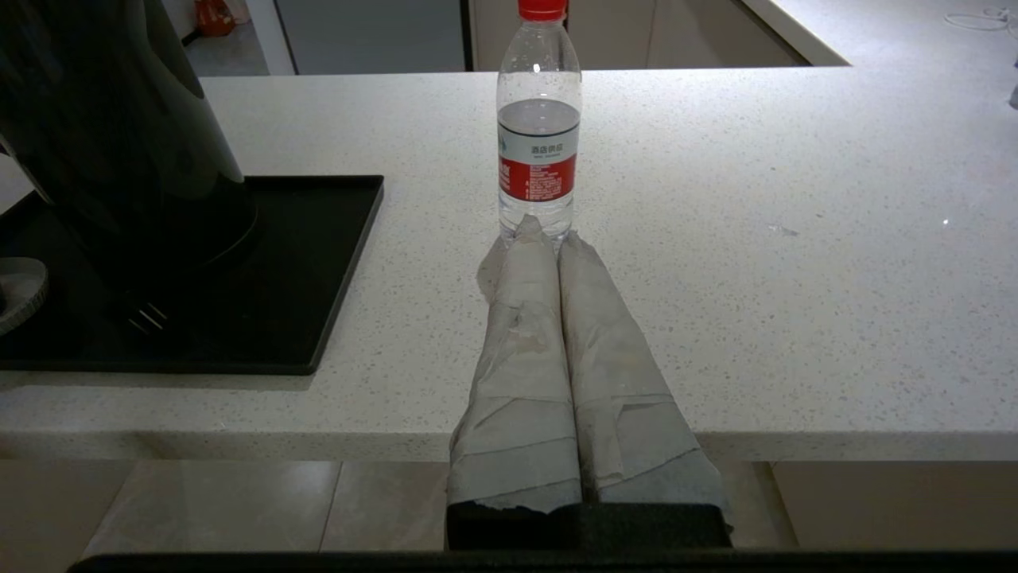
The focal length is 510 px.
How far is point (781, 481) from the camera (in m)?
1.047
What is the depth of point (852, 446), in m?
0.326
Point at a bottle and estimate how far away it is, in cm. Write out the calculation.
Location: (538, 74)
Endpoints: (498, 122), (578, 122)
Size in pixels = 578 - 498 = 80 px
Actual size ≈ 5.8 cm
Depth = focal length · actual size / size in pixels = 510 · 5.8 / 80 = 37.0 cm
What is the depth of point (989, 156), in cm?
55.1
